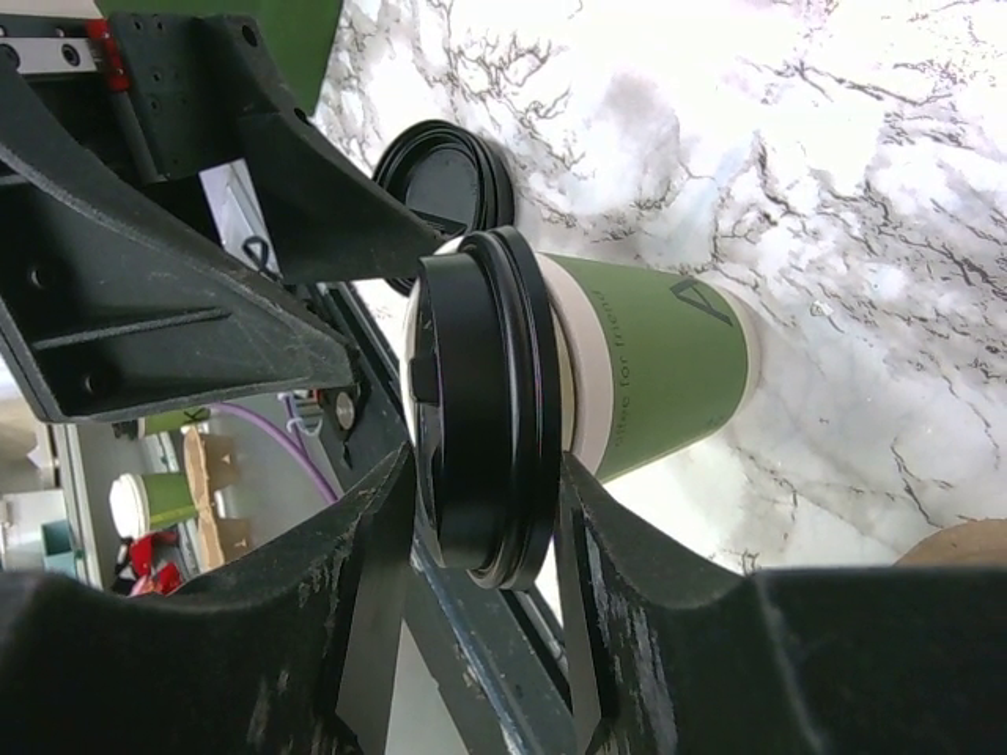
Q: Measure the width of the cup near x=148, y=502 from the image. In metres, please. A rough figure will do.
A: About 0.11 meters across.
Q: Which is nearest the camera out of the black lid near x=483, y=365 and the cup near x=148, y=502?
A: That's the black lid.
Q: Find the distance between the cup near x=148, y=502 and the black lid near x=483, y=365. In metres, please. A rough figure will do.
A: They're about 0.86 meters apart.
